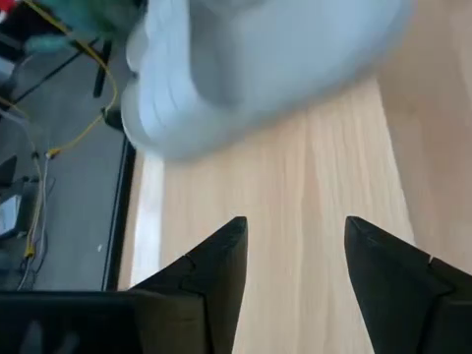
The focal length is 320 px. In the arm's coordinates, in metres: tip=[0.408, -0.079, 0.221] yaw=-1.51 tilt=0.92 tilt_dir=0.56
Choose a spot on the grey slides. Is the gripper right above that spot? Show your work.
Grey slides: pixel (261, 59)
Going straight down, the gripper lands at: (408, 288)
Offset right in the picture: about -0.043 m
Offset up in the picture: about 0.144 m
Picture right, in the arm's axes = (cos(yaw), sin(yaw)) = (cos(-1.51), sin(-1.51)) = (0.061, -0.998)
Picture up, in the arm's axes = (-sin(yaw), cos(yaw)) = (0.998, 0.061)
Move = offset right * picture right + offset up * picture up = -0.043 * (0.061, -0.998) + 0.144 * (0.998, 0.061) = (0.141, 0.052) m
Target = tip + move = (0.408, -0.079) + (0.141, 0.052) = (0.549, -0.027) m
Distance to move = sqrt(0.141^2 + 0.052^2) = 0.150 m
Lined up (within 0.02 m)? 0.150 >= 0.02, so no
